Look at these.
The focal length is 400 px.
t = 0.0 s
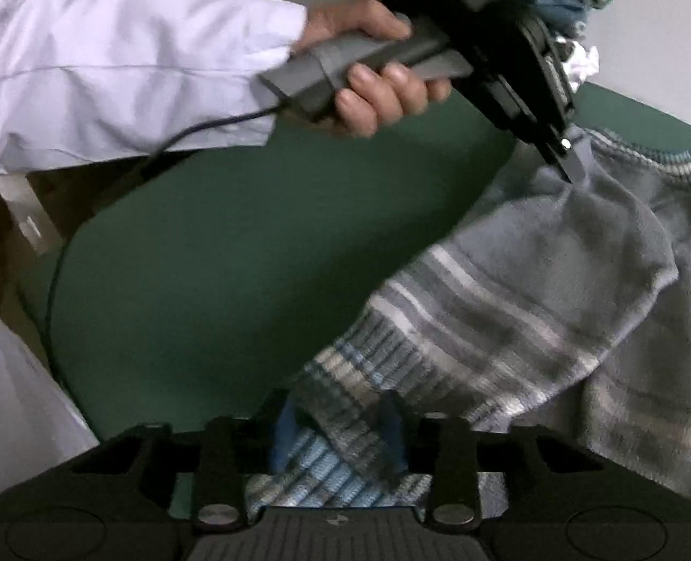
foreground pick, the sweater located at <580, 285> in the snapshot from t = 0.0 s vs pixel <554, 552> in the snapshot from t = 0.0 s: Pixel <554, 552> in the snapshot from t = 0.0 s
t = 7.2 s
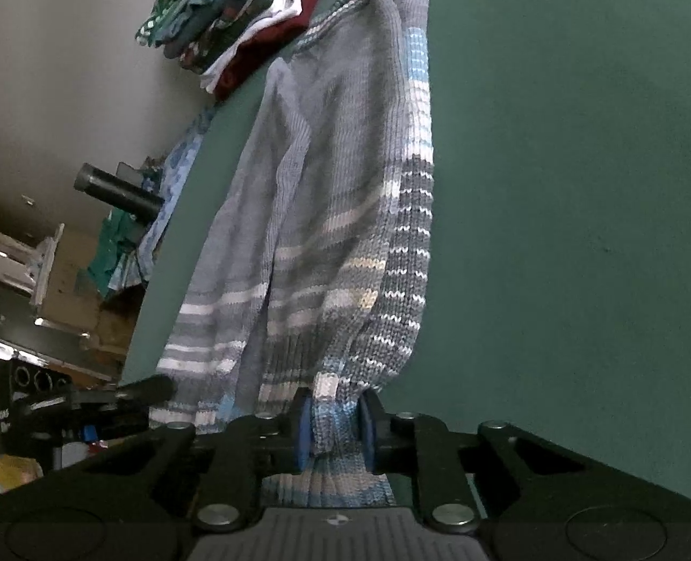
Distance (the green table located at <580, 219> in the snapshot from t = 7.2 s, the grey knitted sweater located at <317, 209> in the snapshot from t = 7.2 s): 5.7 inches
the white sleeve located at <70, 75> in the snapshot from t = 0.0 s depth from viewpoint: 7.4 inches
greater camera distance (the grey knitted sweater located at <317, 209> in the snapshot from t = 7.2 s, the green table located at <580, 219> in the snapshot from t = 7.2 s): The grey knitted sweater
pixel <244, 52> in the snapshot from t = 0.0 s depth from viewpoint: 8.7 inches
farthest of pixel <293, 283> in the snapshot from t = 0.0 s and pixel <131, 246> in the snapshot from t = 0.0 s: Pixel <131, 246> in the snapshot from t = 0.0 s
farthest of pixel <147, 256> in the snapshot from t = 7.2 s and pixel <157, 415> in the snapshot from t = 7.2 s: Pixel <147, 256> in the snapshot from t = 7.2 s
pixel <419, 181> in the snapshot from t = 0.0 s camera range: 12.2 inches
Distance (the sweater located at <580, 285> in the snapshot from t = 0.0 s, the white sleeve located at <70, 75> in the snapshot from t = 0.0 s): 13.3 inches
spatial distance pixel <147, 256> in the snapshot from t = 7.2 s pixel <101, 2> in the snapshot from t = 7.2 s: 23.7 inches
